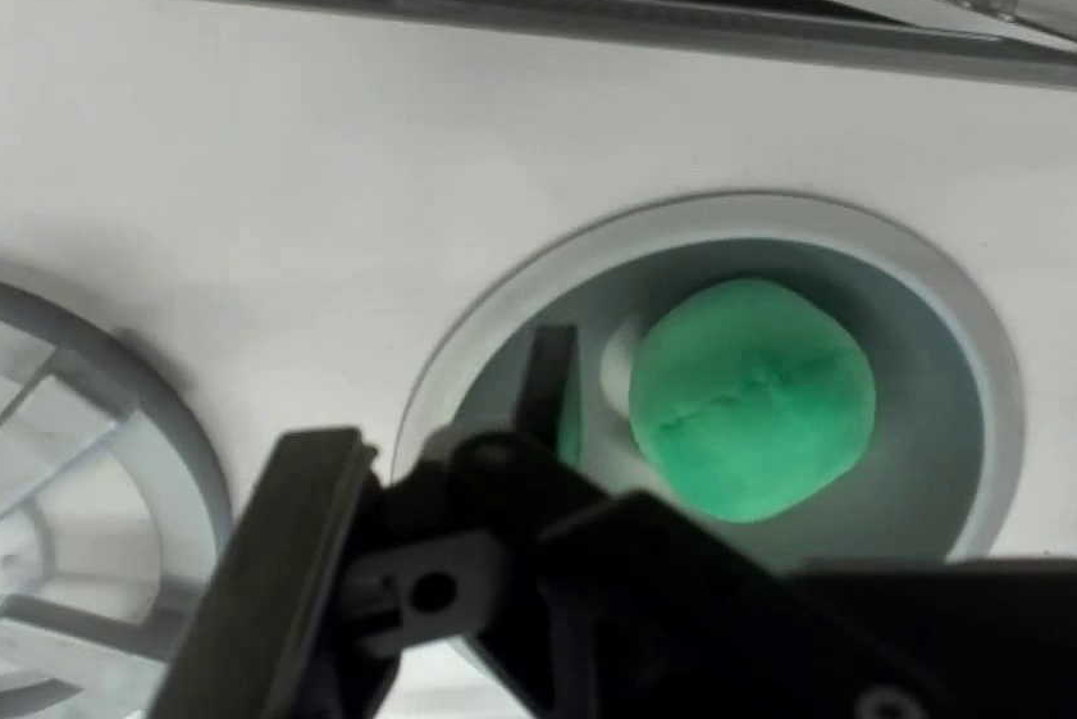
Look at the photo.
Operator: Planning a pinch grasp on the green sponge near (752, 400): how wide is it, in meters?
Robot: I'd put it at 0.056 meters.
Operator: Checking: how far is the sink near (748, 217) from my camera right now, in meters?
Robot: Depth: 0.208 meters.
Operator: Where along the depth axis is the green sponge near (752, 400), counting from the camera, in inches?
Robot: Around 8.2 inches.
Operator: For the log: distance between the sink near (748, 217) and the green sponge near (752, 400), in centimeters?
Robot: ~4.1 centimeters
